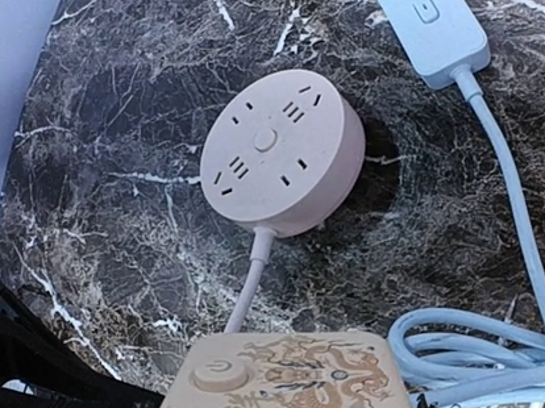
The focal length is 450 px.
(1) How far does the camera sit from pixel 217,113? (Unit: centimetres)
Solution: It's about 33.6 centimetres away.
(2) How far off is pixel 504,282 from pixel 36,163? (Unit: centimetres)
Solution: About 50.5 centimetres.
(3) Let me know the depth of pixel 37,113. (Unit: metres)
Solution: 0.517 metres, roughly.
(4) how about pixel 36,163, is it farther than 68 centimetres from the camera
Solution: no
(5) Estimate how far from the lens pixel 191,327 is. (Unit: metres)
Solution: About 0.320 metres from the camera.
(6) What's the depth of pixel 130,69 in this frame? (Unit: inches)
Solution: Maybe 16.2 inches.
